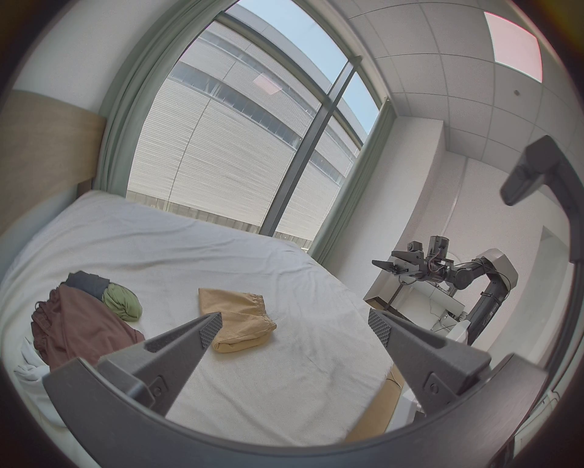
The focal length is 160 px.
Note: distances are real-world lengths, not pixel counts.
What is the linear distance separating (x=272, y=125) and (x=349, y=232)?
170.1 centimetres

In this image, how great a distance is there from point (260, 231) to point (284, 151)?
88.6cm

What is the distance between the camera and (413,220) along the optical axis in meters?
1.839

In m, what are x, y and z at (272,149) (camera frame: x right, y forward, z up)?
(-0.192, 1.423, 0.833)

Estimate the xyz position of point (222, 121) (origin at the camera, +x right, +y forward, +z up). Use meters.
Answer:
(-0.566, 1.055, 0.919)

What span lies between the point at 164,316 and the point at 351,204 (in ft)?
7.290

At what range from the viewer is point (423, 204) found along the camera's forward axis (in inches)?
74.33

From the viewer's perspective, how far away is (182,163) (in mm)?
1012

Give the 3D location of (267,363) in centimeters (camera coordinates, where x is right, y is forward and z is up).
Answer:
(-7.4, 38.7, -38.7)

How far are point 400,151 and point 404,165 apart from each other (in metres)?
0.249

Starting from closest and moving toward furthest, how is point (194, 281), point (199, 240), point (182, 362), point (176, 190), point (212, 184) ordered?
point (182, 362) < point (194, 281) < point (199, 240) < point (176, 190) < point (212, 184)

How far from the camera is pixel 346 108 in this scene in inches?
64.10

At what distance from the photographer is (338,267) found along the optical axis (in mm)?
2235

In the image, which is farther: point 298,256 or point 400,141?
point 400,141

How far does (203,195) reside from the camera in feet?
3.988

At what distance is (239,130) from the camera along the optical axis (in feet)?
3.833

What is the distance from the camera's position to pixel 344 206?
2059 mm

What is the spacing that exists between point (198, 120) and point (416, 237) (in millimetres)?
3081

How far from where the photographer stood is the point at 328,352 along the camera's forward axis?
0.518 m

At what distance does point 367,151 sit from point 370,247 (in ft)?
4.313

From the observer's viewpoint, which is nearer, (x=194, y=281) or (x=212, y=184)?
(x=194, y=281)

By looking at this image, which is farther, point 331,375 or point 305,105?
point 305,105

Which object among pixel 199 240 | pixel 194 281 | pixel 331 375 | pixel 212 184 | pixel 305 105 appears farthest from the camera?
pixel 305 105
